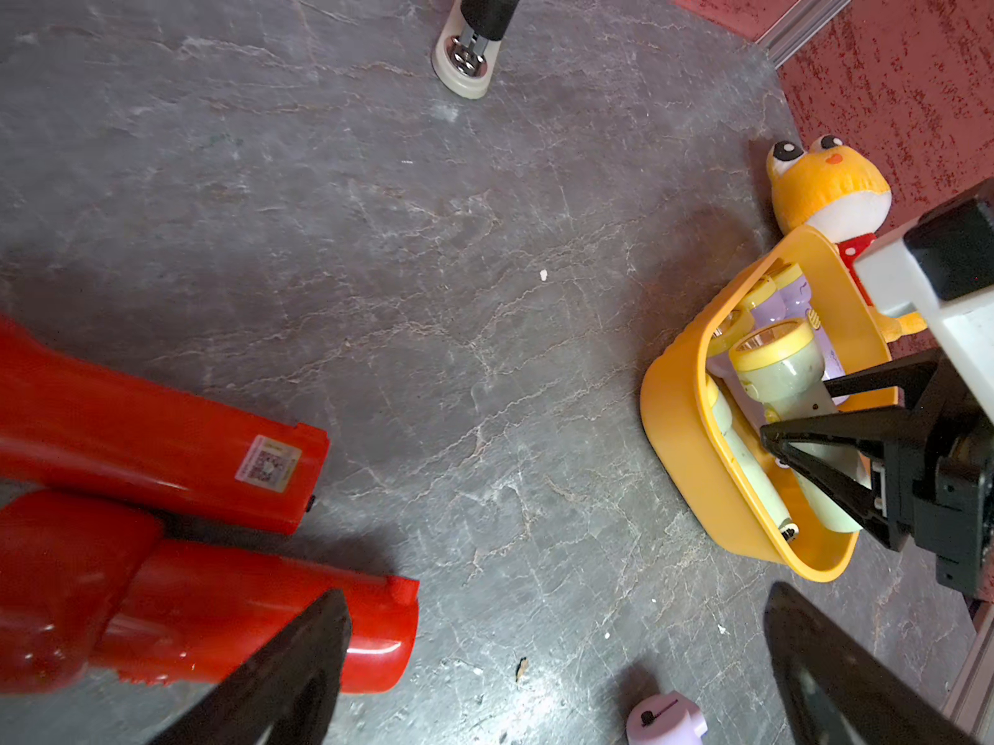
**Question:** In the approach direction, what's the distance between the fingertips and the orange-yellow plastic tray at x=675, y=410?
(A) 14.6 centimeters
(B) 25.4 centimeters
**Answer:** (A)

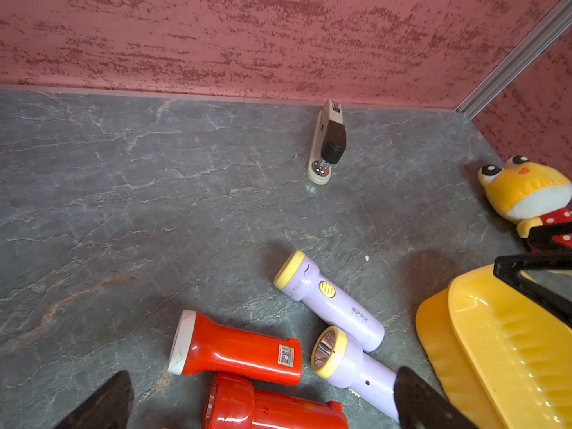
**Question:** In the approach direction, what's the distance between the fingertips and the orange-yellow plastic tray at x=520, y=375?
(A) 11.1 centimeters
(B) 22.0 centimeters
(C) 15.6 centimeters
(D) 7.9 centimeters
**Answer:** (C)

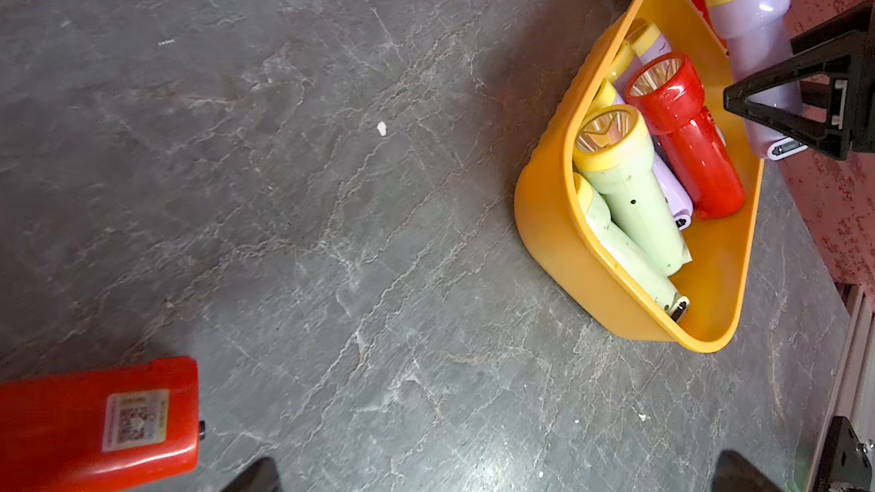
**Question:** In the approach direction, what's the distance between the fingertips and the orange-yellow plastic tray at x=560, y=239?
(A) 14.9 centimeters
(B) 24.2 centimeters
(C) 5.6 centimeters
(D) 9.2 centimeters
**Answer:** (A)

